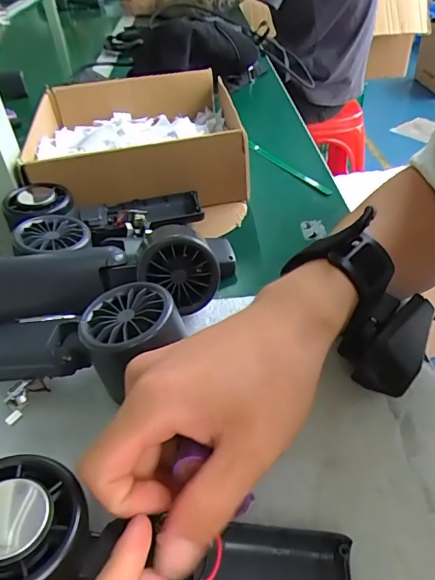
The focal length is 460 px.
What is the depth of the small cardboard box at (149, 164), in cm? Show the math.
Endpoints: (19, 157), (248, 157)
Real size ~ 25.0 cm
Size in the image = 248 - 19 = 229 px
Depth = focal length * real size / size in the image = 460 * 25.0 / 229 = 50.2 cm
